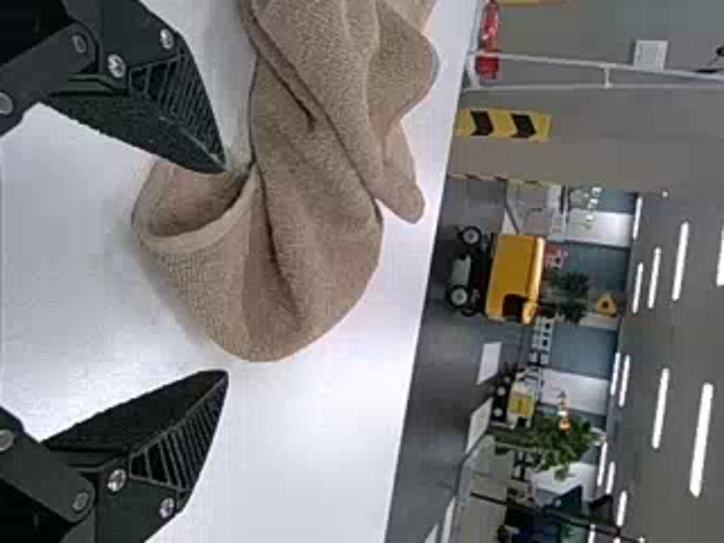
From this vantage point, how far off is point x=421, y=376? 3.85 meters
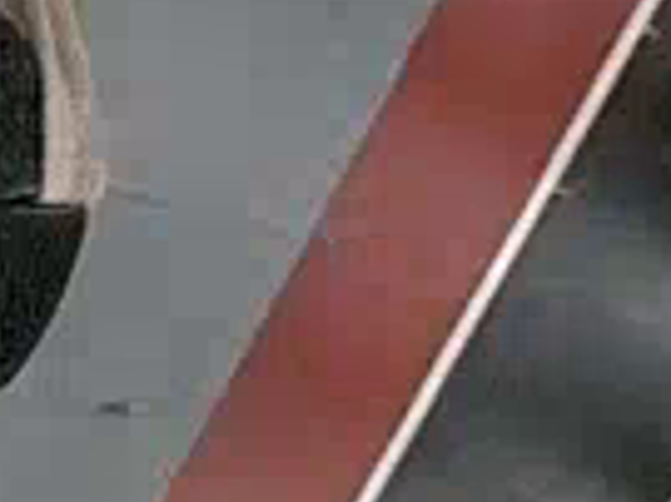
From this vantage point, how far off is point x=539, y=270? 3.20 meters
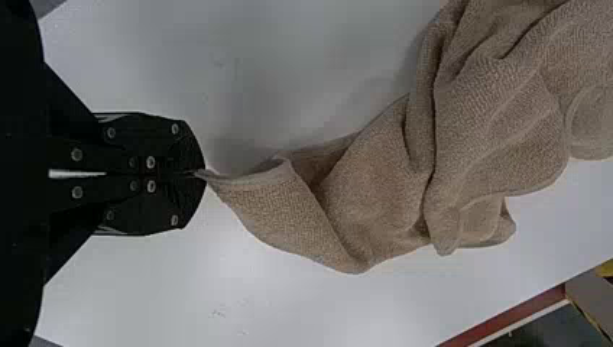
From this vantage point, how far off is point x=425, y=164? 0.24 meters
